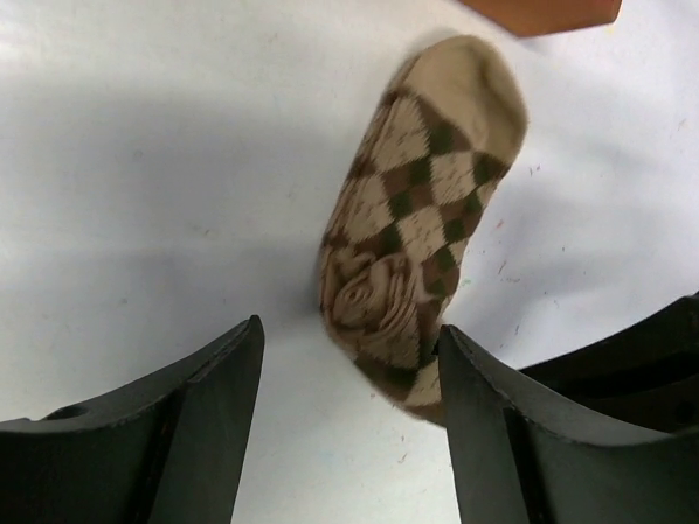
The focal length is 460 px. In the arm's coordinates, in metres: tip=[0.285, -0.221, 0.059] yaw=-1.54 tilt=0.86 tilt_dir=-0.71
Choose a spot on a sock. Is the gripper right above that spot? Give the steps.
Sock: pixel (444, 135)
Spot straight below the gripper: (279, 292)
Offset right in the picture ≈ 0.074 m
Offset up in the picture ≈ 0.063 m
Picture right, in the arm's axes = (cos(yaw), sin(yaw)) = (cos(-1.54), sin(-1.54)) = (0.031, -1.000)
Picture up, in the arm's axes = (-sin(yaw), cos(yaw)) = (1.000, 0.031)
Move = offset right * picture right + offset up * picture up = 0.074 * (0.031, -1.000) + 0.063 * (1.000, 0.031) = (0.065, -0.072) m
New position = tip + move = (0.285, -0.221) + (0.065, -0.072) = (0.350, -0.293) m
Length of the move = sqrt(0.065^2 + (-0.072)^2) = 0.097 m
Lined up (within 0.02 m)? 0.097 >= 0.02, so no
